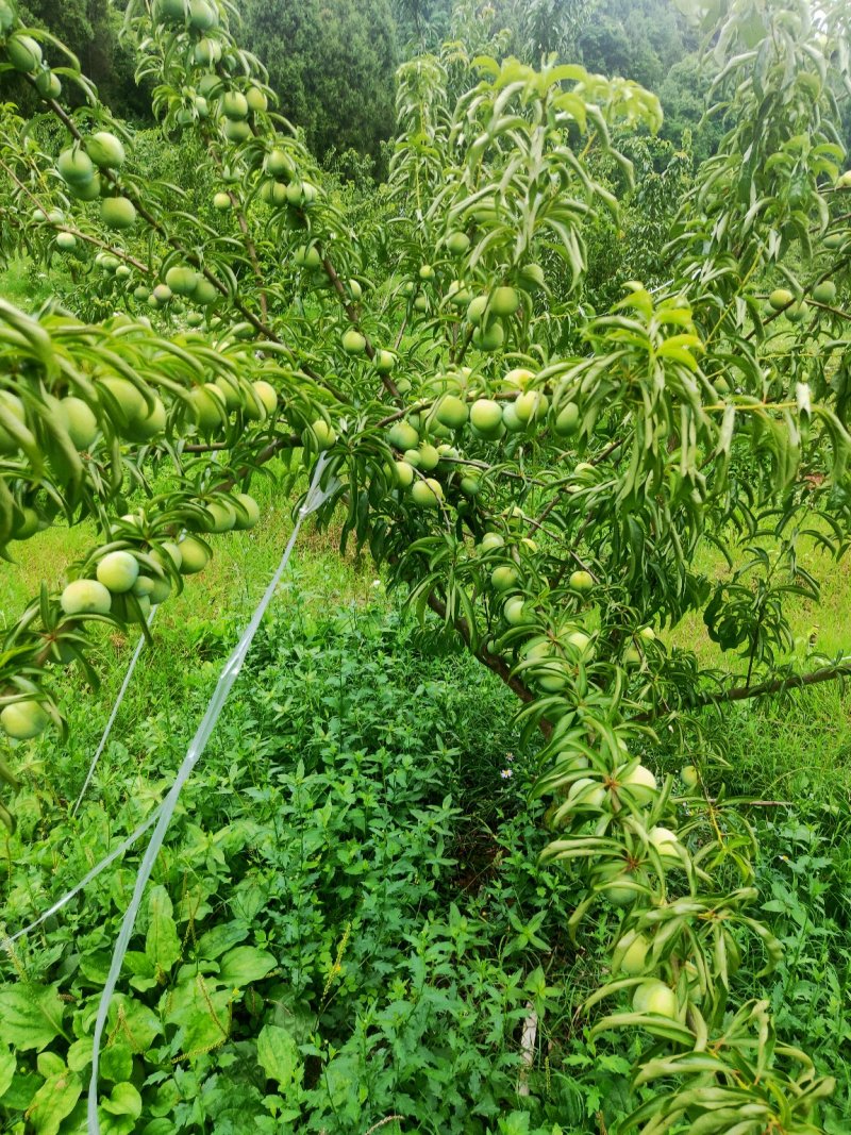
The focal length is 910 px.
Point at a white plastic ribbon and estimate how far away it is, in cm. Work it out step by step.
Pixel: (180, 783)
Edges: (88, 1130), (321, 460)
Size in pixels = sqrt((321 - 88)**2 + (1130 - 460)**2) = 709 px
Real size ~ 101.9 cm
Distance = focal length * real size / size in pixels = 910 * 101.9 / 709 = 130.8 cm
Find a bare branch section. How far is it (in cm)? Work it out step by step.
Pixel: (489, 660)
Edges: (429, 596), (551, 731)
Size in pixels = sqrt((551 - 429)**2 + (731 - 596)**2) = 182 px
Real size ~ 30.9 cm
Distance = focal length * real size / size in pixels = 910 * 30.9 / 182 = 154.5 cm
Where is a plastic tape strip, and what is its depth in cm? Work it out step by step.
Pixel: (113, 716)
Edges: (73, 814), (155, 607)
Size in pixels = sqrt((155 - 73)**2 + (814 - 607)**2) = 223 px
Real size ~ 40.0 cm
Distance = focal length * real size / size in pixels = 910 * 40.0 / 223 = 163.2 cm
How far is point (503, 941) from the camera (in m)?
1.794
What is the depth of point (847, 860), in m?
1.925
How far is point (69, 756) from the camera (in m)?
2.178
